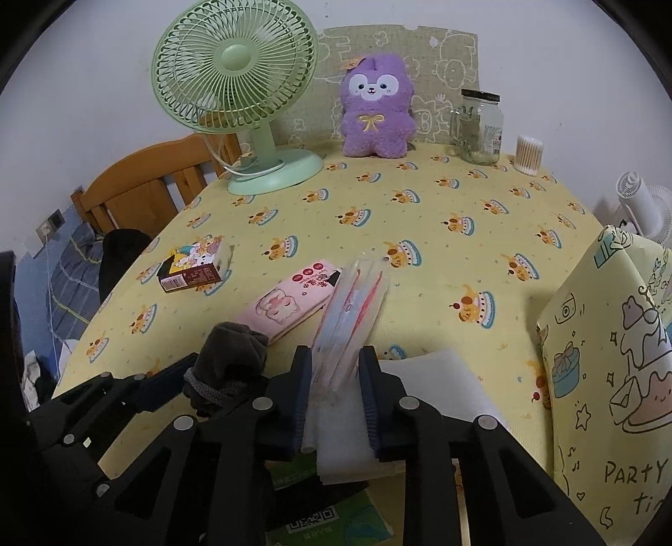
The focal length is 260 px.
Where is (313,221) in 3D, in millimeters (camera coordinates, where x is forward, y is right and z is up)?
(288, -23, 77)

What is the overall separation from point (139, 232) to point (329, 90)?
0.67m

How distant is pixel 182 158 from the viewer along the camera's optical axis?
0.55 meters

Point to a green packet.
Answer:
(332, 516)

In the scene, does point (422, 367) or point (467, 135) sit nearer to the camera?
point (422, 367)

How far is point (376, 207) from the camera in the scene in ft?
0.97

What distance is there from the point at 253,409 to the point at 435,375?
89 mm

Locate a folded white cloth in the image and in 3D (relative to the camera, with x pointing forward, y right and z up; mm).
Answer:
[437,390], at (109, 49, -48)

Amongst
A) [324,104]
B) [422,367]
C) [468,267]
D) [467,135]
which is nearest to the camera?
[422,367]

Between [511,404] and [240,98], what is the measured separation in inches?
15.89

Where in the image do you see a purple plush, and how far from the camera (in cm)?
[376,113], 36.8 cm

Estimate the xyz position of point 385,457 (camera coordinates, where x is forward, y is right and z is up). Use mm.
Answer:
(65, 15, -51)

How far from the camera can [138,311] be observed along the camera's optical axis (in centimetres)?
22.5

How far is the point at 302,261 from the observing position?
24.1cm

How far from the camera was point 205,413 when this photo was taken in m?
0.12

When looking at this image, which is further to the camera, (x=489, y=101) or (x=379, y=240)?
(x=489, y=101)

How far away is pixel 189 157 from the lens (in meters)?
0.55

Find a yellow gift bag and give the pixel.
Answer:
(608, 365)

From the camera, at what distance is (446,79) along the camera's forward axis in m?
0.36

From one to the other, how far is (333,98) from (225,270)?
0.45 m

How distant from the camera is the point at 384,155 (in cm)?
42.0
